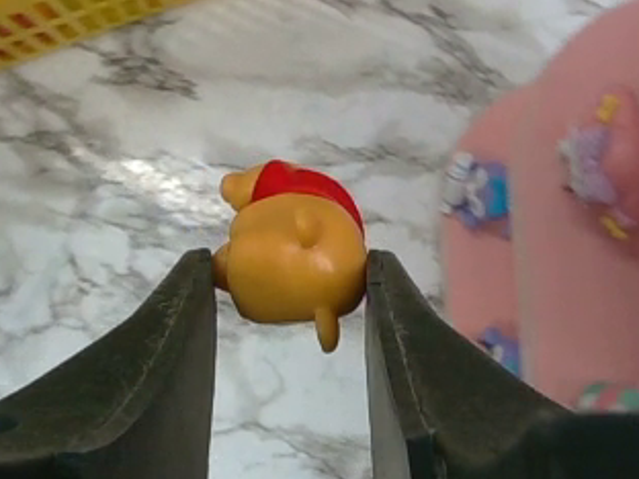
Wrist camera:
Question: How far from the camera would you say pixel (37, 50) is in cm? Reply in plain English.
Answer: 51.6 cm or so.

Question: What's the distance to pixel (252, 299) from the camera position in cm? Reply in plain English.
Answer: Approximately 14.1 cm.

Question: Pixel (570, 314) or pixel (250, 351): which one is nearer the camera? Reply in plain English.
Answer: It's pixel (570, 314).

Question: Estimate depth: pixel (238, 355). [cm] Reply in plain English.
Answer: Looks like 53.7 cm.

Question: Find the depth of pixel (95, 105). [cm] Reply in plain English.
Answer: About 54.4 cm from the camera.

Question: Compute the depth of pixel (480, 291) in camera coordinates. [cm] Reply in plain English.
Answer: The camera is 51.5 cm from pixel (480, 291).

